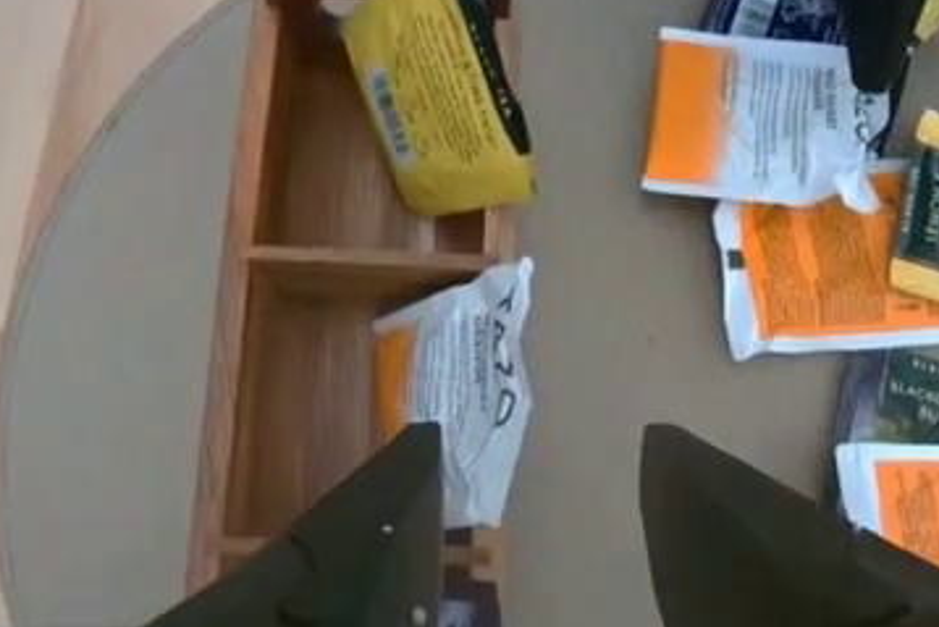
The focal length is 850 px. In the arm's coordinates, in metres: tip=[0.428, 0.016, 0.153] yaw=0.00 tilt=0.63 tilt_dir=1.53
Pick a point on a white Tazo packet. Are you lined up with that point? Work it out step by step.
White Tazo packet: pixel (478, 386)
Spot straight below the gripper: (506, 498)
Gap right in the image: about -0.006 m
Gap up in the image: about 0.026 m
Image right, in the arm's axes = (cos(yaw), sin(yaw)) = (cos(0.00), sin(0.00)) = (1.000, 0.000)
Image up, in the arm's axes = (-sin(yaw), cos(yaw)) = (0.000, 1.000)
Move = gap right * image right + gap up * image up = -0.006 * (1.000, 0.000) + 0.026 * (0.000, 1.000) = (-0.006, 0.026) m
Goal = tip + move = (0.428, 0.016) + (-0.006, 0.026) = (0.422, 0.042) m
Distance to move = sqrt((-0.006)^2 + 0.026^2) = 0.027 m
Lined up (within 0.02 m)? 0.027 >= 0.02, so no
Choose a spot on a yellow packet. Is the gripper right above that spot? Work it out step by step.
Yellow packet: pixel (444, 80)
Spot straight below the gripper: (506, 498)
Gap right in the image: about -0.016 m
Gap up in the image: about 0.106 m
Image right, in the arm's axes = (cos(yaw), sin(yaw)) = (cos(0.00), sin(0.00)) = (1.000, 0.000)
Image up, in the arm's axes = (-sin(yaw), cos(yaw)) = (0.000, 1.000)
Move = gap right * image right + gap up * image up = -0.016 * (1.000, 0.000) + 0.106 * (0.000, 1.000) = (-0.016, 0.106) m
Goal = tip + move = (0.428, 0.016) + (-0.016, 0.106) = (0.412, 0.122) m
Distance to move = sqrt((-0.016)^2 + 0.106^2) = 0.107 m
Lined up (within 0.02 m)? 0.107 >= 0.02, so no
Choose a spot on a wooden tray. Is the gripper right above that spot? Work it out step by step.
Wooden tray: pixel (329, 255)
Spot straight below the gripper: (506, 498)
Gap right in the image: about -0.046 m
Gap up in the image: about 0.064 m
Image right, in the arm's axes = (cos(yaw), sin(yaw)) = (cos(0.00), sin(0.00)) = (1.000, 0.000)
Image up, in the arm's axes = (-sin(yaw), cos(yaw)) = (0.000, 1.000)
Move = gap right * image right + gap up * image up = -0.046 * (1.000, 0.000) + 0.064 * (0.000, 1.000) = (-0.046, 0.064) m
Goal = tip + move = (0.428, 0.016) + (-0.046, 0.064) = (0.382, 0.080) m
Distance to move = sqrt((-0.046)^2 + 0.064^2) = 0.079 m
Lined up (within 0.02 m)? 0.079 >= 0.02, so no
